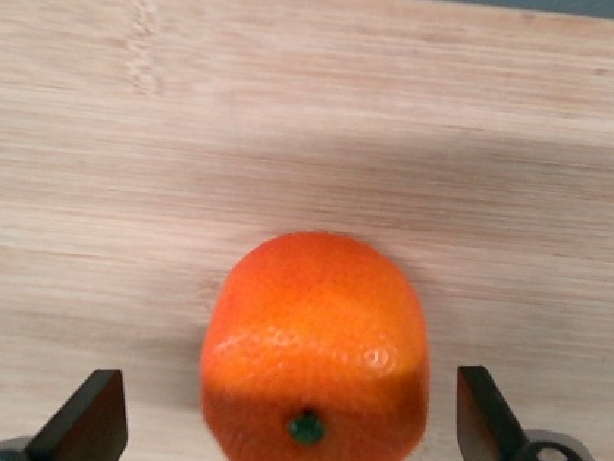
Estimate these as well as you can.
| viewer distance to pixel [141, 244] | 0.192 m. |
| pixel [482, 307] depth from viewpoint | 0.189 m. |
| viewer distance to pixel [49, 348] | 0.211 m. |
